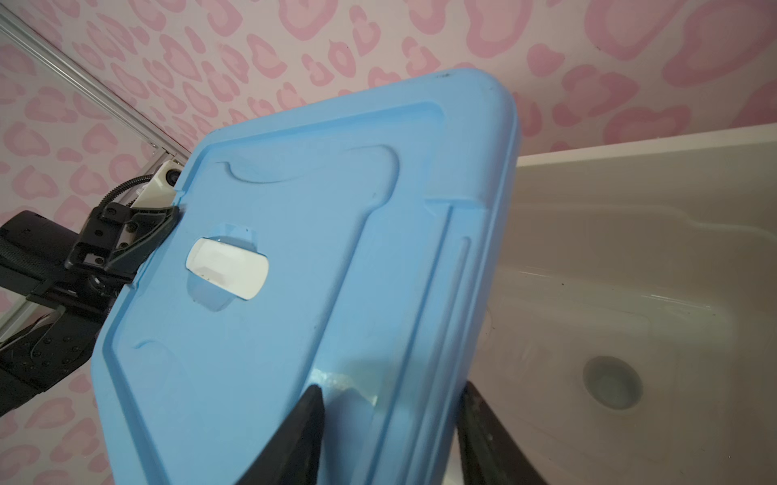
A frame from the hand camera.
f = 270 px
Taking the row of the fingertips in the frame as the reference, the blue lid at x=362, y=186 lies above it.
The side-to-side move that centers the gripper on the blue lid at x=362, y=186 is 0.4in left.
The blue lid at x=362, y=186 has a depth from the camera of 5.2in.
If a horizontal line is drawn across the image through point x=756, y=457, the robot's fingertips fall above it.
